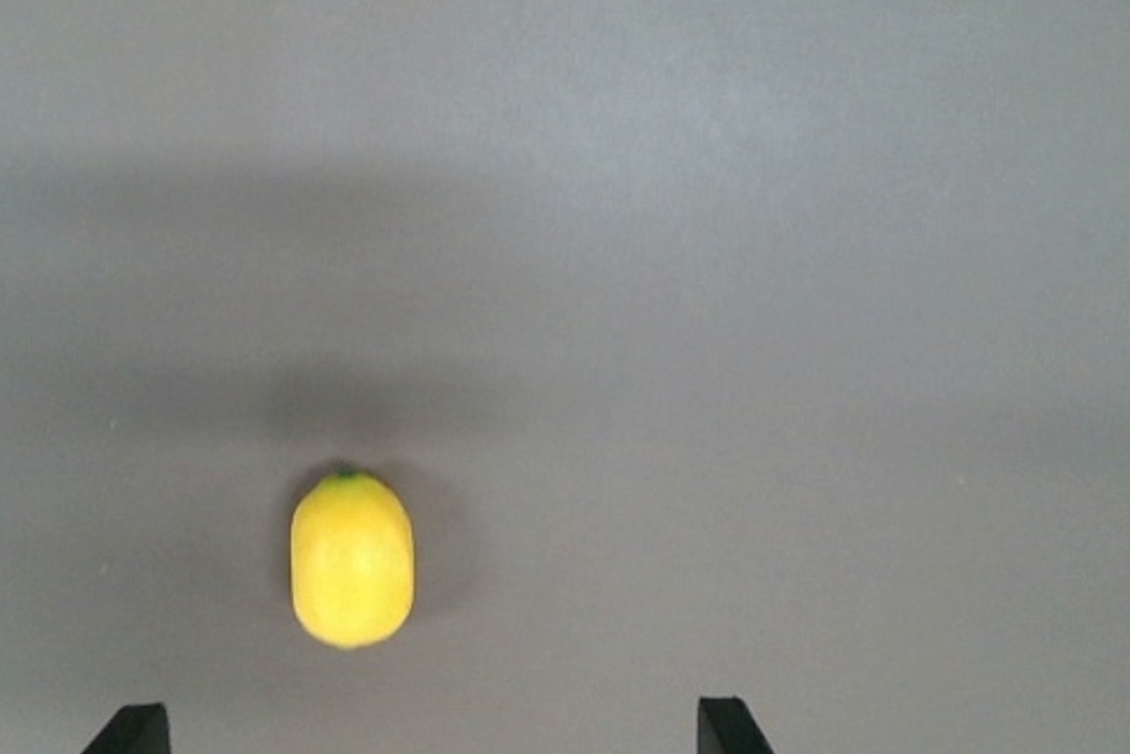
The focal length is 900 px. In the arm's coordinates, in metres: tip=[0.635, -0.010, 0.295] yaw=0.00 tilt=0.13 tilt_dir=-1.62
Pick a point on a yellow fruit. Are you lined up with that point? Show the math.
Yellow fruit: at (352, 526)
Where the gripper would land: (469, 367)
Offset right in the picture ≈ -0.054 m
Offset up in the picture ≈ -0.062 m
Picture right, in the arm's axes = (cos(yaw), sin(yaw)) = (cos(0.00), sin(0.00)) = (1.000, 0.000)
Picture up, in the arm's axes = (-sin(yaw), cos(yaw)) = (0.000, 1.000)
Move = offset right × picture right + offset up × picture up = -0.054 × (1.000, 0.000) + (-0.062) × (0.000, 1.000) = (-0.054, -0.062) m
Target = tip + move = (0.635, -0.010) + (-0.054, -0.062) = (0.581, -0.072) m
Length of the move = √((-0.054)² + (-0.062)²) = 0.082 m
Lined up (within 0.02 m)? 0.082 ≥ 0.02, so no
